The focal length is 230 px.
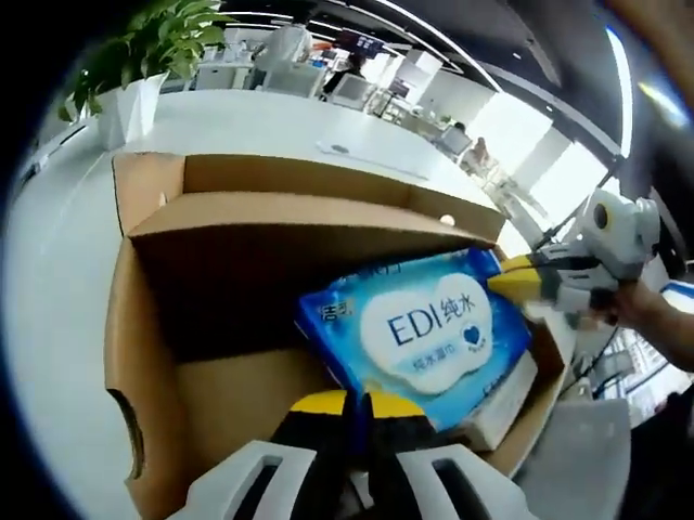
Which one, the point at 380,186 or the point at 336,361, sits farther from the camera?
the point at 380,186

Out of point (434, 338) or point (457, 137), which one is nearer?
point (434, 338)

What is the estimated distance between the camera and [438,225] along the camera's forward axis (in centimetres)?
19.9

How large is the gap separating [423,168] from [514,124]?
4.646 metres

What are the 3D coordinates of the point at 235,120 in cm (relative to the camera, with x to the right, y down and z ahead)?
(-26.5, -35.2, 34.4)

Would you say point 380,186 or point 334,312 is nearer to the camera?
point 334,312

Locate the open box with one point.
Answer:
[152,325]

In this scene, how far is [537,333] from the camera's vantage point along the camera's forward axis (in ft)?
0.570

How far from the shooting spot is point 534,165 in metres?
2.880

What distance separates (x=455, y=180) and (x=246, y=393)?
808mm

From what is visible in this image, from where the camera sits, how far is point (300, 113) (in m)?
0.505

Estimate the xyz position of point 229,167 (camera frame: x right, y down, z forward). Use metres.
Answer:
(-0.130, -0.117, 0.180)

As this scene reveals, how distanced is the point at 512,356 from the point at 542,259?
0.310ft

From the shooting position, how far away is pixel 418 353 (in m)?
0.130

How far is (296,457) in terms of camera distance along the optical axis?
1.99 inches

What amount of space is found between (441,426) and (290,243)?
0.135m

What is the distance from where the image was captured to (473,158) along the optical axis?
3.158 metres

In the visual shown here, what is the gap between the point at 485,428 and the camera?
0.105m

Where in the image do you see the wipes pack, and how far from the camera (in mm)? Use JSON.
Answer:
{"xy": [418, 330], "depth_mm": 137}
